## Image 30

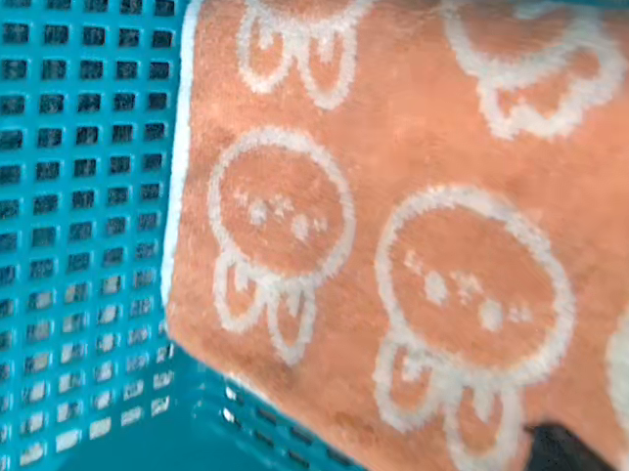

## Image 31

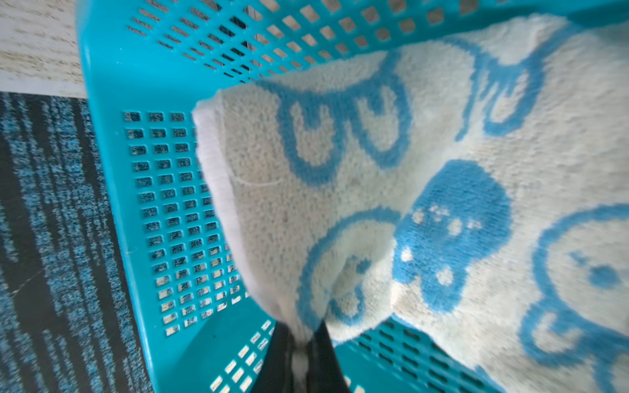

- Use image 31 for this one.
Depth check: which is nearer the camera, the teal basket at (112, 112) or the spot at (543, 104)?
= spot at (543, 104)
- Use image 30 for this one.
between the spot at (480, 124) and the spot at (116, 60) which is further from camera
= spot at (116, 60)
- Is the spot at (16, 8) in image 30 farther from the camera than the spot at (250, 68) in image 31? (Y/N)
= Y
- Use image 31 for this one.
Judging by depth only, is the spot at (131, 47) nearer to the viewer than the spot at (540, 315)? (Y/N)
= N
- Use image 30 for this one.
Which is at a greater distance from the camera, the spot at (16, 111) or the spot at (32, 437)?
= spot at (32, 437)
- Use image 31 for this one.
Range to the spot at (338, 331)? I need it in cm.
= 9.1
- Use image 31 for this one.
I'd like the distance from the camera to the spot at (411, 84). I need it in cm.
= 7.0
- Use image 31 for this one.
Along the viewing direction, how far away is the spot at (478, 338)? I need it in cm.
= 9.6
